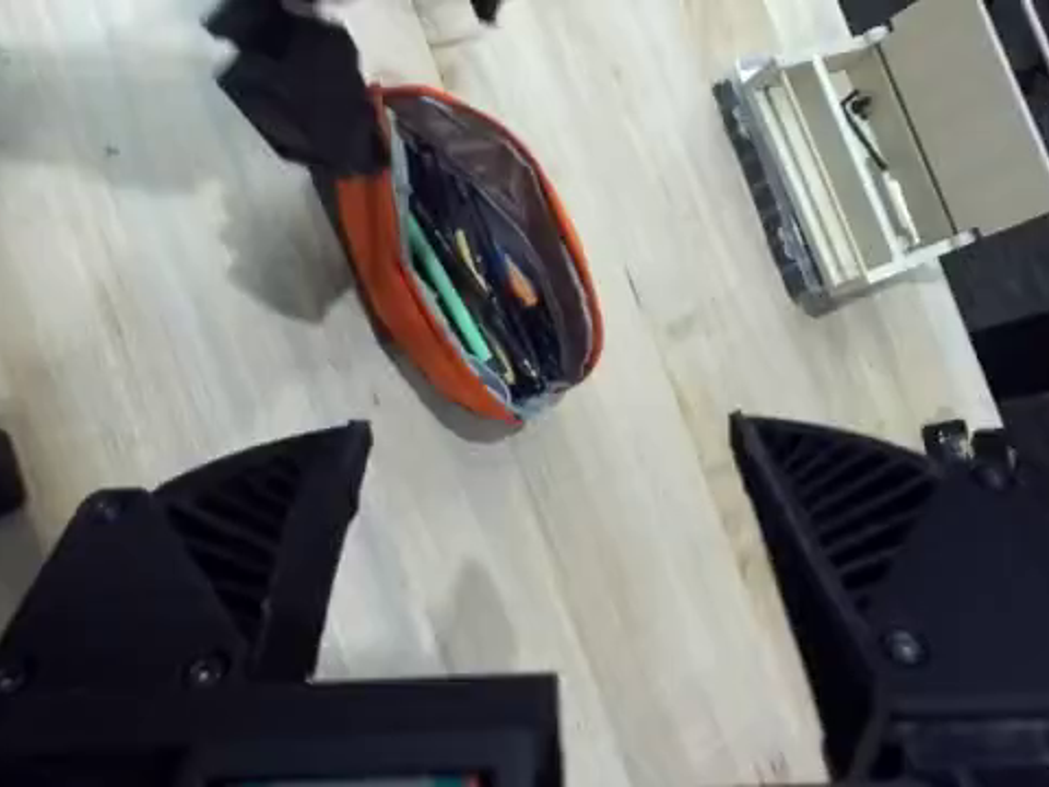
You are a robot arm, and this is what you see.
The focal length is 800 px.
How wide should I open the fingers to get around the orange bag, in mm? Answer in a sentence. Answer: The orange bag has a width of 139 millimetres.
What would the orange bag measure tip to tip, in mm? Answer in a sentence. Answer: Along its longest axis, the orange bag measures 217 millimetres.
What distance separates the orange bag from the camera, in mm? Answer in a sentence. Answer: The camera sees the orange bag at a depth of 531 millimetres.
